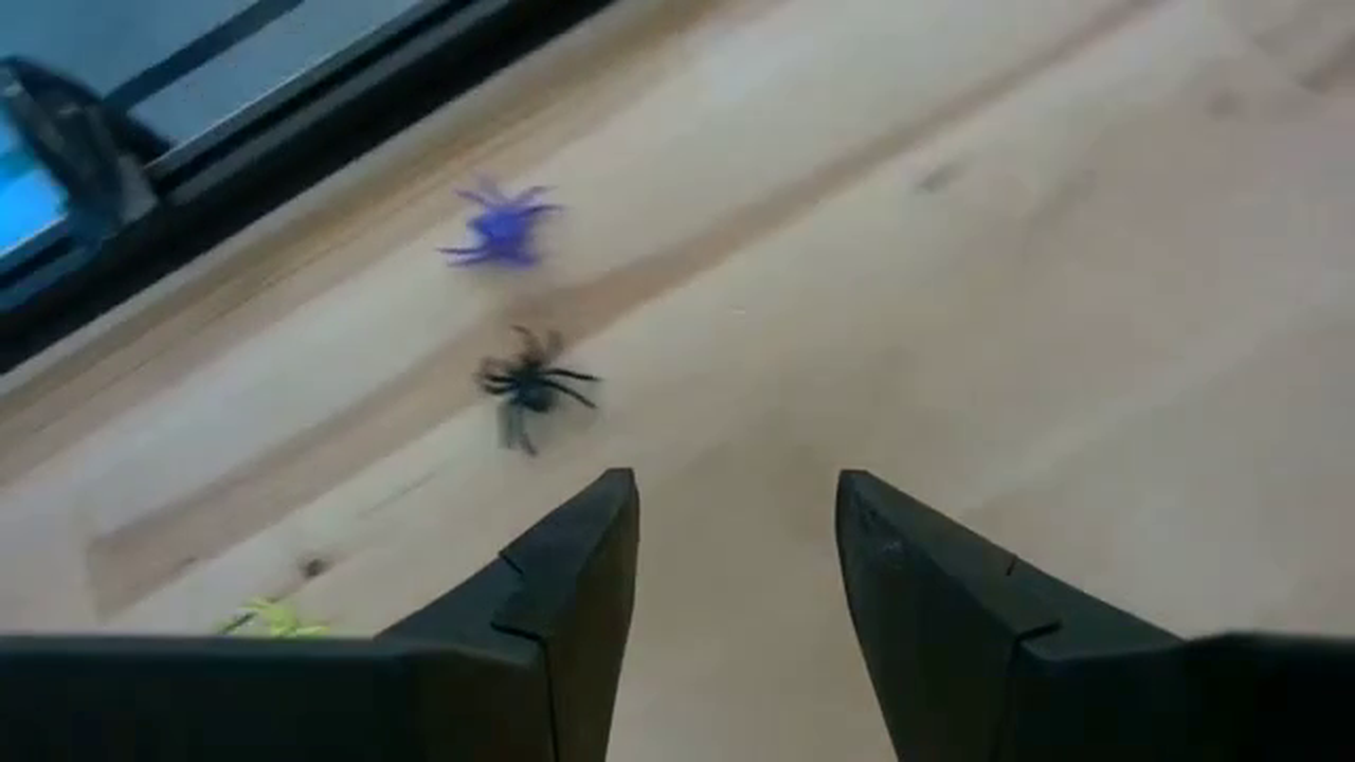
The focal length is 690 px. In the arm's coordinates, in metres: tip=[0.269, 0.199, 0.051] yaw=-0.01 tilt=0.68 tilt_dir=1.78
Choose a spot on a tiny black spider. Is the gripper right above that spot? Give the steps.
Tiny black spider: at (519, 377)
Going straight down, the gripper lands at: (768, 541)
Gap right in the picture ≈ -0.065 m
Gap up in the picture ≈ 0.044 m
Picture right, in the arm's axes = (cos(yaw), sin(yaw)) = (cos(-0.01), sin(-0.01)) = (1.000, -0.010)
Picture up, in the arm's axes = (-sin(yaw), cos(yaw)) = (0.010, 1.000)
Move = gap right * picture right + gap up * picture up = -0.065 * (1.000, -0.010) + 0.044 * (0.010, 1.000) = (-0.065, 0.045) m
Goal = tip + move = (0.269, 0.199) + (-0.065, 0.045) = (0.204, 0.244) m
Length of the move = sqrt((-0.065)^2 + 0.045^2) = 0.079 m
Lined up (within 0.02 m)? 0.079 >= 0.02, so no
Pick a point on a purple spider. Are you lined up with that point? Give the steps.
Purple spider: at (504, 221)
Going straight down, the gripper lands at: (768, 541)
Gap right in the picture ≈ -0.073 m
Gap up in the picture ≈ 0.092 m
Picture right, in the arm's axes = (cos(yaw), sin(yaw)) = (cos(-0.01), sin(-0.01)) = (1.000, -0.010)
Picture up, in the arm's axes = (-sin(yaw), cos(yaw)) = (0.010, 1.000)
Move = gap right * picture right + gap up * picture up = -0.073 * (1.000, -0.010) + 0.092 * (0.010, 1.000) = (-0.072, 0.093) m
Goal = tip + move = (0.269, 0.199) + (-0.072, 0.093) = (0.197, 0.292) m
Length of the move = sqrt((-0.072)^2 + 0.093^2) = 0.118 m
Lined up (within 0.02 m)? 0.118 >= 0.02, so no
